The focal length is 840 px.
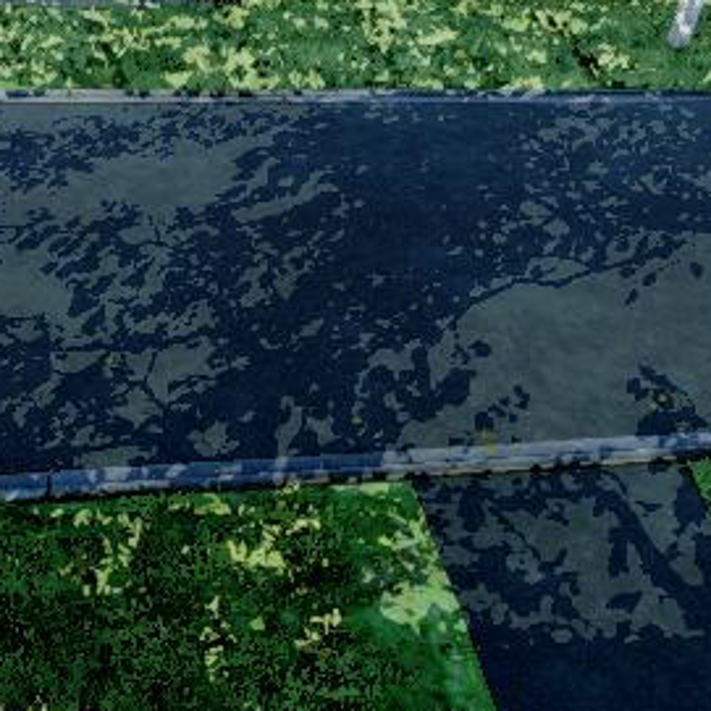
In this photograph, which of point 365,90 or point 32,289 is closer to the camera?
point 32,289

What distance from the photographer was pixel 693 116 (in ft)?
41.8

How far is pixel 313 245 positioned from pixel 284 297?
3.28 ft

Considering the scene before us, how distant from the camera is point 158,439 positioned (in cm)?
654

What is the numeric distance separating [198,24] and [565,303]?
7.60 meters

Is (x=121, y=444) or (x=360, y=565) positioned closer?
(x=360, y=565)

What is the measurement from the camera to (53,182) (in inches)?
373

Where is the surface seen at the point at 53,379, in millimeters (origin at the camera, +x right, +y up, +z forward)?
(-2554, -220, 6928)

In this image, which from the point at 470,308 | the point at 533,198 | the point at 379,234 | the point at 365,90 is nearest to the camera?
the point at 470,308

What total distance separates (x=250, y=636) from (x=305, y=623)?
373 millimetres

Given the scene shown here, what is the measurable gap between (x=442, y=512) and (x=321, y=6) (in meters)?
10.5

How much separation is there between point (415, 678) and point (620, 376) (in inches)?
153

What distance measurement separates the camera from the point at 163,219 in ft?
29.9

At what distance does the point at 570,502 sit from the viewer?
21.3 feet

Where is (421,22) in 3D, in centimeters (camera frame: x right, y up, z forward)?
(91, 493, 1407)

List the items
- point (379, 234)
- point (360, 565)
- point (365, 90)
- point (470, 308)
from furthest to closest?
point (365, 90) > point (379, 234) > point (470, 308) > point (360, 565)

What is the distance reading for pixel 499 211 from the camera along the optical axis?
10.0 m

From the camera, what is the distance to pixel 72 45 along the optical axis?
1221 centimetres

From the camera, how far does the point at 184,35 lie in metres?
12.7

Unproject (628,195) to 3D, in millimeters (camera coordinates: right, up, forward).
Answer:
(3130, 1758, 10644)

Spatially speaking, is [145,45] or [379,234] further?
[145,45]

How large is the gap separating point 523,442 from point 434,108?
6.41m

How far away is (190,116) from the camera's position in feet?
36.6
